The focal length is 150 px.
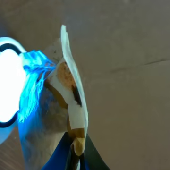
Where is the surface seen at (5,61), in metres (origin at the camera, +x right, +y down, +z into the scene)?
(-0.092, -0.028, 0.172)

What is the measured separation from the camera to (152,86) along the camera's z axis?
0.864 feet

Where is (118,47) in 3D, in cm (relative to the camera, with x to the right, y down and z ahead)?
(5.0, -5.6, 23.4)

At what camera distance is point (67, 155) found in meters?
0.067

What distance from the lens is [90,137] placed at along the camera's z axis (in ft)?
1.301

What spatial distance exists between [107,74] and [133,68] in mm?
43

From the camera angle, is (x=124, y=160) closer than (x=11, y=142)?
No

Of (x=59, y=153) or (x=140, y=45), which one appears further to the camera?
(x=140, y=45)

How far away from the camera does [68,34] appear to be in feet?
0.774

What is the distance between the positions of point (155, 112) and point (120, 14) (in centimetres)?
19.3

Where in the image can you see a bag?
[44,127]

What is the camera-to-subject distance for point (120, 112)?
1.037 feet

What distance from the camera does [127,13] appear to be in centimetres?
20.2

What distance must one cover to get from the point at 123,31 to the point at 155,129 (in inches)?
8.64

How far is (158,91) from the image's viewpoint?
267 mm

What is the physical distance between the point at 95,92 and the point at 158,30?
14.8cm

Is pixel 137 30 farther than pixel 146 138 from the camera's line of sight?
No

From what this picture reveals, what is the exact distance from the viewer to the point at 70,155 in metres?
0.070
